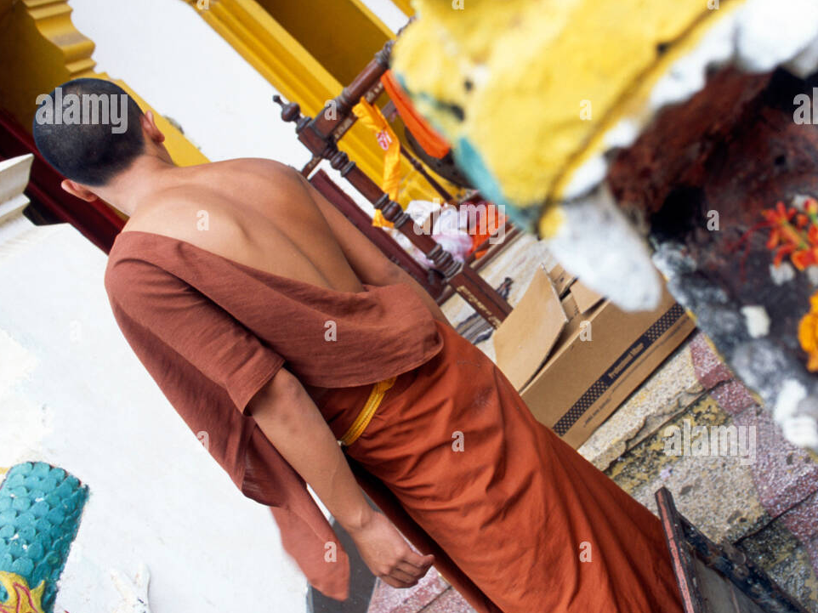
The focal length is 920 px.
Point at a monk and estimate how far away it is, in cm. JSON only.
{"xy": [348, 388], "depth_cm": 151.1}
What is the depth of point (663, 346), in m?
2.209
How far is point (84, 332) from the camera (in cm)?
223.2
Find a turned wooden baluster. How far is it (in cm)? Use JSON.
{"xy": [378, 197], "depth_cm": 271.7}
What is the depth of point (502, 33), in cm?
82.2
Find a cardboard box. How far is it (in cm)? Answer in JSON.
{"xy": [582, 352], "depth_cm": 225.1}
